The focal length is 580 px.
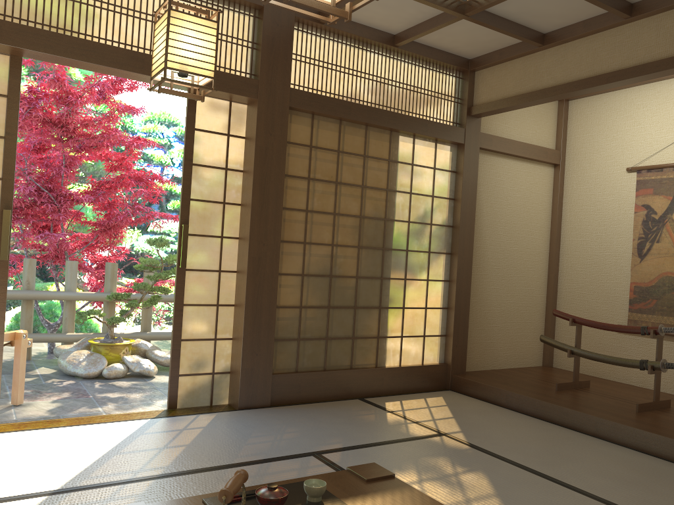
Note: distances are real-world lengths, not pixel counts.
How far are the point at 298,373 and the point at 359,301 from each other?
2.59 ft

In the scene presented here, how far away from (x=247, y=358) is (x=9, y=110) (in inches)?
86.7

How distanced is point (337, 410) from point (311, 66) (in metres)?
2.62

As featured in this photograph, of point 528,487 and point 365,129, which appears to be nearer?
point 528,487

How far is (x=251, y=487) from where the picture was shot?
1958mm

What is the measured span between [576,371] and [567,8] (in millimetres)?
2898

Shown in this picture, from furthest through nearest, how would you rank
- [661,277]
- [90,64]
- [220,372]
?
[661,277] → [220,372] → [90,64]

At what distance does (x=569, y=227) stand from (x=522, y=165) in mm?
818

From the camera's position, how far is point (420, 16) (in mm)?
4420

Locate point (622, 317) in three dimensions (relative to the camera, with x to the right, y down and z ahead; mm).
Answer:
(2658, 602, 5424)

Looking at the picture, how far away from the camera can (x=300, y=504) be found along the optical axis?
6.01 ft

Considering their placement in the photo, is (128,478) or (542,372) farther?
(542,372)

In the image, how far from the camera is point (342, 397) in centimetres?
469

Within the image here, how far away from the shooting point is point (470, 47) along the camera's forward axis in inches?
196

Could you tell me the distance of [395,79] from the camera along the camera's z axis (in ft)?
16.2

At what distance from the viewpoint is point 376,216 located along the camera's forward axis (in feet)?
16.0

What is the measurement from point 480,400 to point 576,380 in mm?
847

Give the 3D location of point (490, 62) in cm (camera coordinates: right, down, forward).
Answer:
(133, -166, 508)

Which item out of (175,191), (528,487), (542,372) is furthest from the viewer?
(175,191)

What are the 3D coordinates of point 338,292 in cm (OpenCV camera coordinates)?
(1, 32, 470)

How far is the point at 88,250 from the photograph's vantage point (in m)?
7.60

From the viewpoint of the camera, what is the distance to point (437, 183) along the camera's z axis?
17.2ft

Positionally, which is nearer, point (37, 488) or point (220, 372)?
point (37, 488)
